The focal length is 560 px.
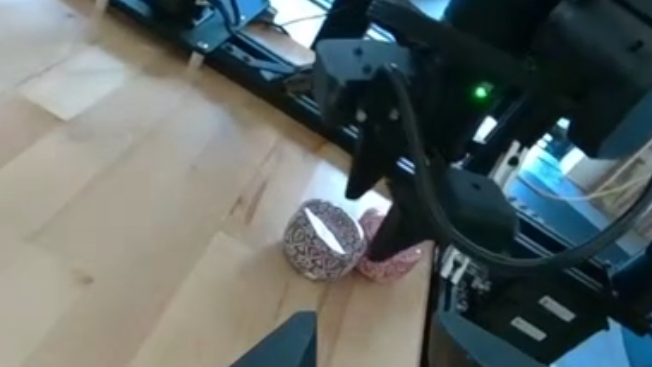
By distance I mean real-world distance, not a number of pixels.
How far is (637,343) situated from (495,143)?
1063mm

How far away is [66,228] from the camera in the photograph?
14.04 inches

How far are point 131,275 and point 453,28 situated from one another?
24.7 cm

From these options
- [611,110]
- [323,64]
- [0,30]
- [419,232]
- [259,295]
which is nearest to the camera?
[611,110]

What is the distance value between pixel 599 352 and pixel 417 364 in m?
1.379

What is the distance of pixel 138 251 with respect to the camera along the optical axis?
37.3cm

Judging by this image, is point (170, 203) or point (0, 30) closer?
point (170, 203)

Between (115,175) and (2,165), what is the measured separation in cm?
7.4

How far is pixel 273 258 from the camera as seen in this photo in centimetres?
43.5

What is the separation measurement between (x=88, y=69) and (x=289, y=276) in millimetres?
255

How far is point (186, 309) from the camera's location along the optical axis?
0.358 meters

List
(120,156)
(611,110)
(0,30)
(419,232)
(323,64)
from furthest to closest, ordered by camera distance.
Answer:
(0,30) → (120,156) → (419,232) → (323,64) → (611,110)

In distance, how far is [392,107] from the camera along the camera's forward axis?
31.9cm

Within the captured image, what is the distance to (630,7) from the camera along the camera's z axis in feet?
0.888

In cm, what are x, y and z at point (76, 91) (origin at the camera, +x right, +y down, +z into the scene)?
(-20.6, -7.5, 46.2)

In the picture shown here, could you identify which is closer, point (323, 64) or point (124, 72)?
point (323, 64)

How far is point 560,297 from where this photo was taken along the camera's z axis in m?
0.630

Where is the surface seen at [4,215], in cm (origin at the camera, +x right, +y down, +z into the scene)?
(-20.1, 2.0, 34.2)

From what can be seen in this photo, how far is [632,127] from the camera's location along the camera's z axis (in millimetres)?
273

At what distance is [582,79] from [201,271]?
266 millimetres

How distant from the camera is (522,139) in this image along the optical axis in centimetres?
55.9

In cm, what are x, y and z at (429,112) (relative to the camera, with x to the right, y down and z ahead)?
(6.1, -4.1, 33.4)

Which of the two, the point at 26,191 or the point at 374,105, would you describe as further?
the point at 26,191
